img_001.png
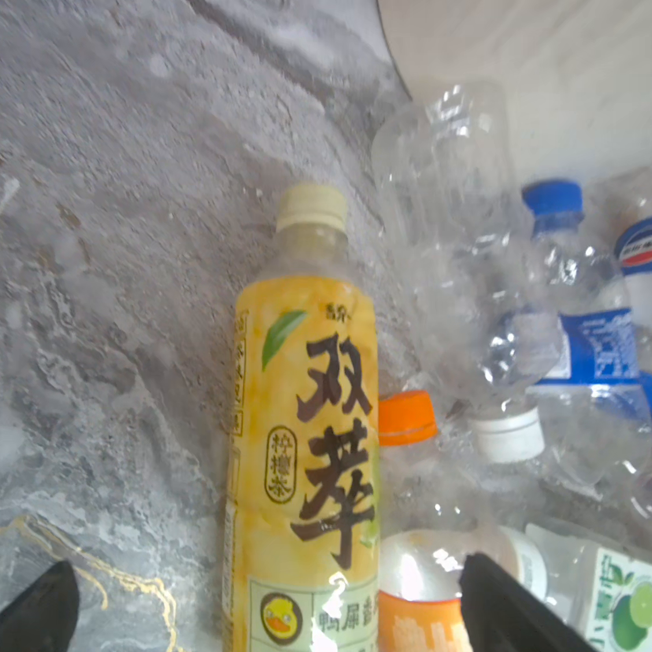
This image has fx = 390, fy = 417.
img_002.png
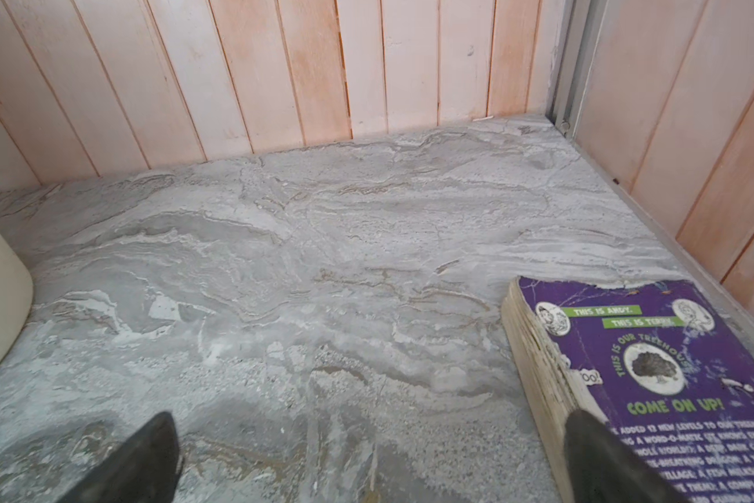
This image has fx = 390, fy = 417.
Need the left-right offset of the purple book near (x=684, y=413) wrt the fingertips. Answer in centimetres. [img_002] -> 16.6 to the right
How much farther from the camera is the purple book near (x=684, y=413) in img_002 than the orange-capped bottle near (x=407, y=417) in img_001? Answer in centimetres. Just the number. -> 3.6
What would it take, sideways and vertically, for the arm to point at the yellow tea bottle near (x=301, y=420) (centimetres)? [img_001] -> 1.3 to the right, then 0.9 up
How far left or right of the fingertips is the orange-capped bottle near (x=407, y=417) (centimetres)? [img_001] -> 6.1 to the right
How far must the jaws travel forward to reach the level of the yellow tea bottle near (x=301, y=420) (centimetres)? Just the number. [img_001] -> 5.0
